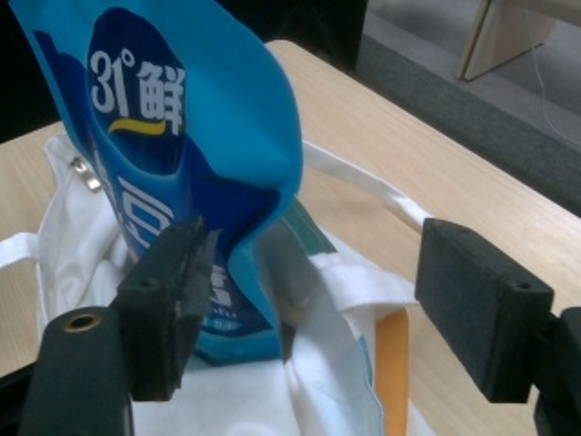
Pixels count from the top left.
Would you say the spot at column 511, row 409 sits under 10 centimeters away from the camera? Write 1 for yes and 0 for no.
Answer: 0
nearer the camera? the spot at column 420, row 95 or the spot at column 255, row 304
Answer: The spot at column 255, row 304
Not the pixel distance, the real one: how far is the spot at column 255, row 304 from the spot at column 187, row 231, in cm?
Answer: 10.0 centimeters
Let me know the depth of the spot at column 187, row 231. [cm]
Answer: 9.2 centimeters
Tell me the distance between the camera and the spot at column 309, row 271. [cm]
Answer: 20.2 centimeters
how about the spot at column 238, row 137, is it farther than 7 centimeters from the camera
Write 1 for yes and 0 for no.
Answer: 1
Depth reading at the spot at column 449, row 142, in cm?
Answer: 45.0 centimeters
